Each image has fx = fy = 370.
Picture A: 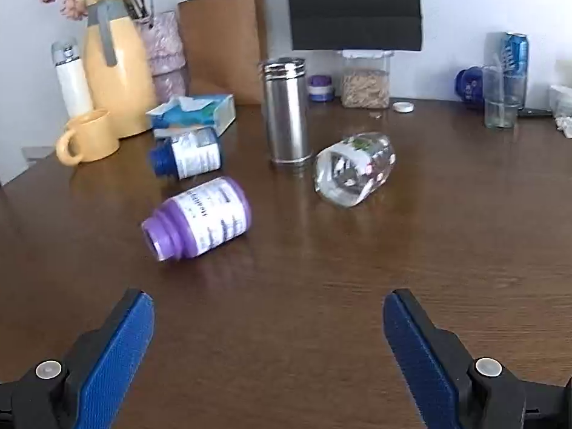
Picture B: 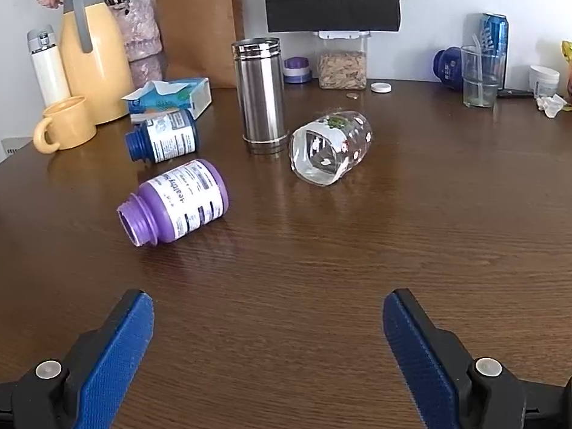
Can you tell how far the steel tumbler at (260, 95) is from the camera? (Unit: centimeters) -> ~46.6 cm
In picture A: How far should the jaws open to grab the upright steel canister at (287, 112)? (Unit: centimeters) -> ~5.5 cm
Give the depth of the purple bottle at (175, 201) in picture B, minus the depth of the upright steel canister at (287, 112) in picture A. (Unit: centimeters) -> -14.0 cm
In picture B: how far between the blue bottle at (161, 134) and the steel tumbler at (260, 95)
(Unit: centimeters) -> ~14.1 cm
